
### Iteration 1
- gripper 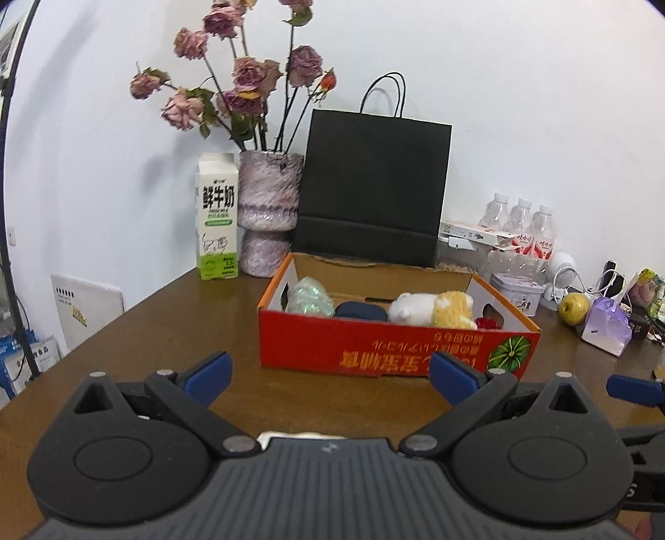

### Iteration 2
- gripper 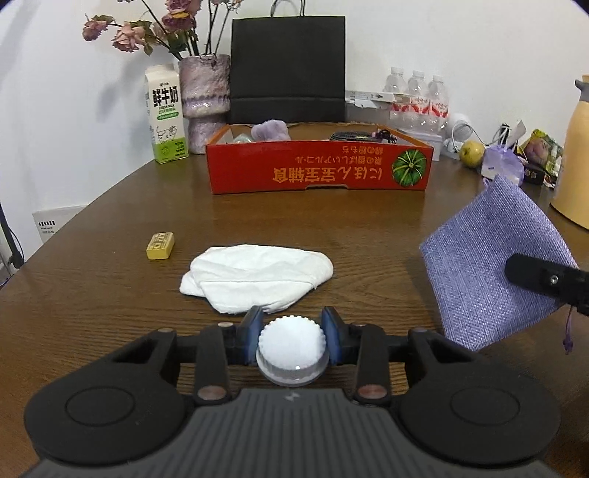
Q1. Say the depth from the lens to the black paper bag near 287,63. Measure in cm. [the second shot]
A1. Roughly 50.0 cm.

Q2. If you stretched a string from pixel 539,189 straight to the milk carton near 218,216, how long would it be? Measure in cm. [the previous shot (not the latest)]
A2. ~68.7 cm

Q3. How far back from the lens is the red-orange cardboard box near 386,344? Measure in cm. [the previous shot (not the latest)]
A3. That's 30.8 cm.

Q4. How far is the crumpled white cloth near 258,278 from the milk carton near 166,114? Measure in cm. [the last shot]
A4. It's about 51.2 cm.

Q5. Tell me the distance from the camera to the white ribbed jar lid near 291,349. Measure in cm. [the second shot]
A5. That's 11.8 cm.

